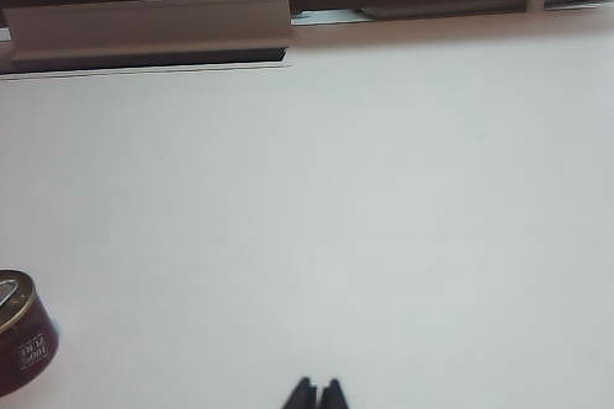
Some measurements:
If the can at pixel <14, 333> were slid straight up to the top edge of the photo, would it still be in the right half?
no
Suppose the lid at pixel <3, 293> and a cup placed at the exact middle of the image trade positions. Which way does the cup travel, right or left?
left
If you were aiming the camera, would you swing it right or left to put the lid at pixel <3, 293> dead centre?
left
